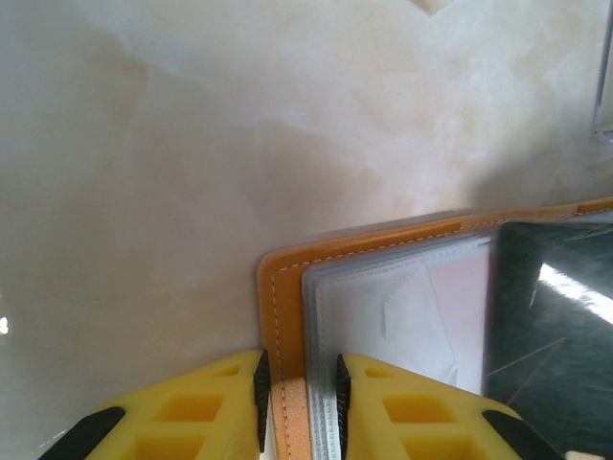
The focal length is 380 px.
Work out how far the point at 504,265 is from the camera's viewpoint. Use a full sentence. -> From the lens, the point at 504,265 is about 105 millimeters away.
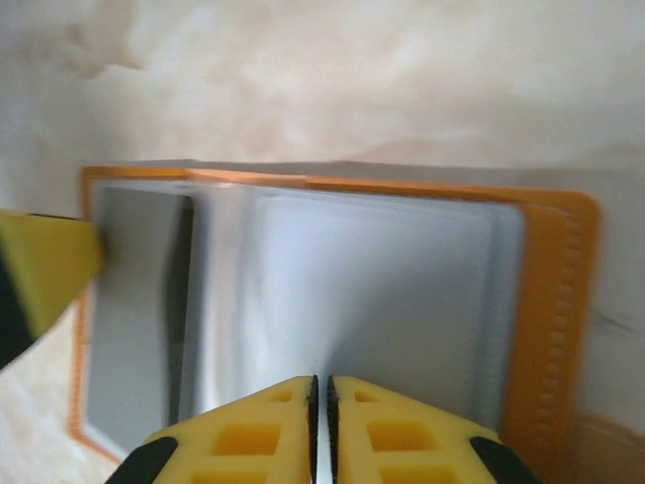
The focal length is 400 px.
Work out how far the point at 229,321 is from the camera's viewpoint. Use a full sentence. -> From the lens, the point at 229,321 is about 114 millimeters away.
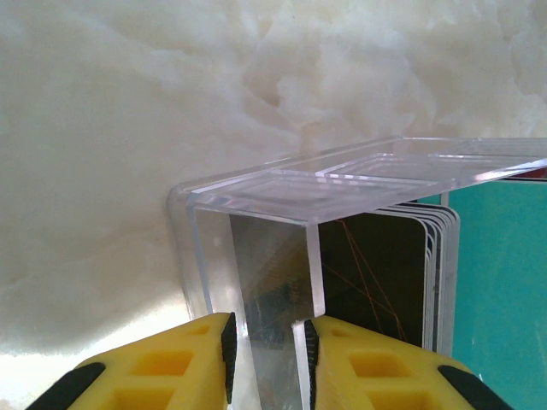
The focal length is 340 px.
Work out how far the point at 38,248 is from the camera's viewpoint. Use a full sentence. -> From the lens, the point at 38,248 is about 84 millimeters away.
